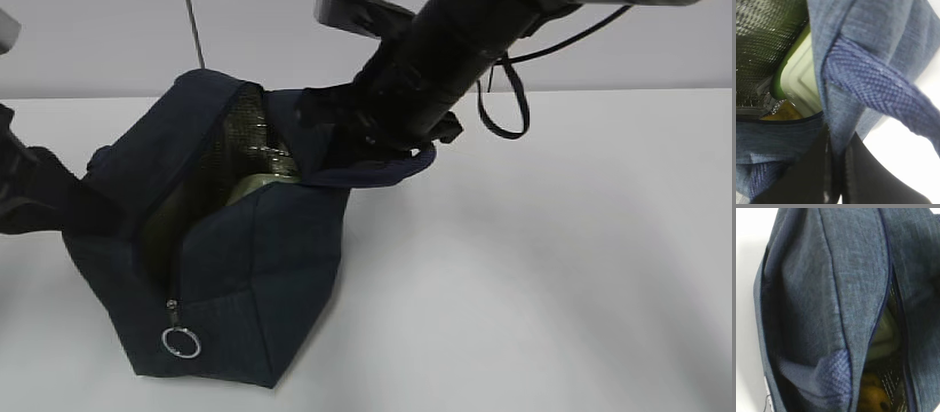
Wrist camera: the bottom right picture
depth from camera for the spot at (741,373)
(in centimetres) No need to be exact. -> The depth is 26 centimeters.
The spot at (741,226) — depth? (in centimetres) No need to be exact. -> It's about 28 centimeters away.
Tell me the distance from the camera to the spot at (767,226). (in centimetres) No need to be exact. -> I'd estimate 29 centimeters.
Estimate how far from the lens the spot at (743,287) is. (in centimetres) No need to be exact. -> Around 27 centimeters.
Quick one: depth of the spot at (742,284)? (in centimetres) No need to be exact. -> Approximately 27 centimeters.
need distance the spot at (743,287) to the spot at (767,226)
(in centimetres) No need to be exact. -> 8 centimeters or so.
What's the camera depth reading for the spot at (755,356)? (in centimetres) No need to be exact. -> Somewhere near 26 centimeters.
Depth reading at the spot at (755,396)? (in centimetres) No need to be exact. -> Around 26 centimeters.
